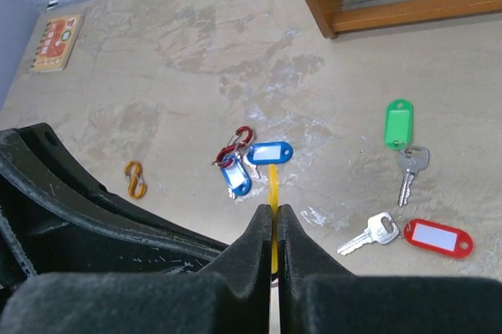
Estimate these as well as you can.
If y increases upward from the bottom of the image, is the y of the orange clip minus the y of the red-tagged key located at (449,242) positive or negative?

positive

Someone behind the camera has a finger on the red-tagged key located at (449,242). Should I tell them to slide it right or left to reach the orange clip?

left

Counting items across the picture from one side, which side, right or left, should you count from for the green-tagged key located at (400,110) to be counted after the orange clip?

left

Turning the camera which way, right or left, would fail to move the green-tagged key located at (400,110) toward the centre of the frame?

left

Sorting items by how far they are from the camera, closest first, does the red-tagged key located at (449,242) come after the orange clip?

no

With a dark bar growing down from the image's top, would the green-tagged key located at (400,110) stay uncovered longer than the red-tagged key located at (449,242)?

no

